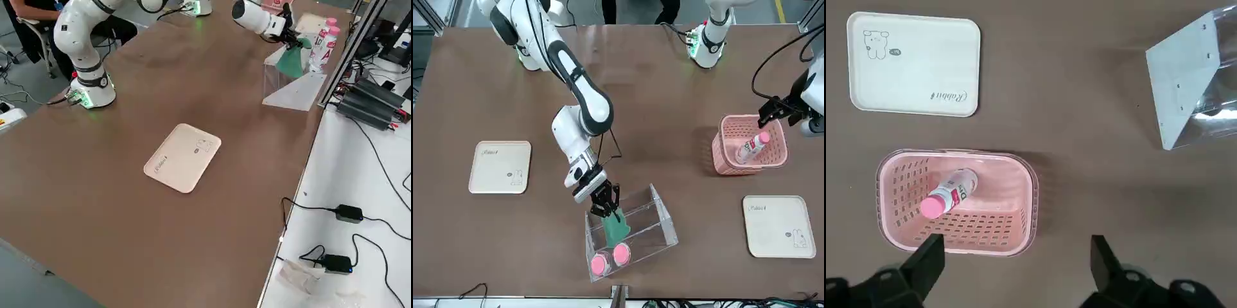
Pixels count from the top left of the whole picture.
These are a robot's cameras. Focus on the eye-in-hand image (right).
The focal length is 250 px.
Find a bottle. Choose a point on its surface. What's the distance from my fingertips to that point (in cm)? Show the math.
Where the fingertips would meet: pixel (1019, 238), depth ≈ 15.6 cm
Bottle: pixel (948, 193), depth ≈ 45.8 cm
Forward = object depth − fingertip depth = 45.8 − 15.6 = 30.2 cm
Right of the fingertips ≈ -14.7 cm
Down from the fingertips ≈ 1.6 cm
Straight-line distance = √(forward² + right² + down²) = √(30.2² + (-14.7)² + 1.6²) = 33.6 cm
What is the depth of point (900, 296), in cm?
7.9
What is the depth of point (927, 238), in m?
0.132
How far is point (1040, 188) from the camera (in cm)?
63.0
